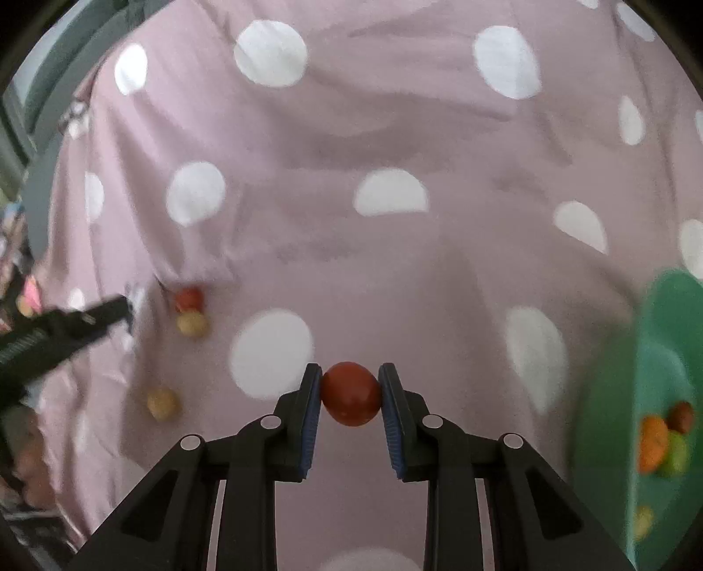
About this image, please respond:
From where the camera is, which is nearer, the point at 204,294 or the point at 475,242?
the point at 475,242

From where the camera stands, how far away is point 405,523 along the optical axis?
4.45 inches

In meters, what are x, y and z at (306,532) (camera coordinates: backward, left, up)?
(-0.119, 0.027, -0.141)

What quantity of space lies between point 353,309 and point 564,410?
0.168 m

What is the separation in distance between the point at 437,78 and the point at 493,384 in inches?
8.85

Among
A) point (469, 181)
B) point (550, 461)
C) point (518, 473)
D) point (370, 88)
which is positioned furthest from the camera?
point (469, 181)

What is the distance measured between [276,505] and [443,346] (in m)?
0.149

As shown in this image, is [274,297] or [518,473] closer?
[518,473]

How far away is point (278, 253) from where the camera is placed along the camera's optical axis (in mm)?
210

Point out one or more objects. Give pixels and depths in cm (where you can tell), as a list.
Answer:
- green plastic bowl [615, 395]
- smooth red oval fruit [350, 393]: 10.6 cm

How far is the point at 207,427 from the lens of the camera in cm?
16.7

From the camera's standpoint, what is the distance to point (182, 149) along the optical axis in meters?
0.209

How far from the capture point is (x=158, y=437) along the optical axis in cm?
16.4

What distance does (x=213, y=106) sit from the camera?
0.596 feet

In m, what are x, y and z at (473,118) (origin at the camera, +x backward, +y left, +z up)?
(-0.177, -0.106, 0.157)

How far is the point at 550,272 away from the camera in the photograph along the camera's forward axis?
0.157 metres

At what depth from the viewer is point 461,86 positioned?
156 millimetres

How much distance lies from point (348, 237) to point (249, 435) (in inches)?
6.35
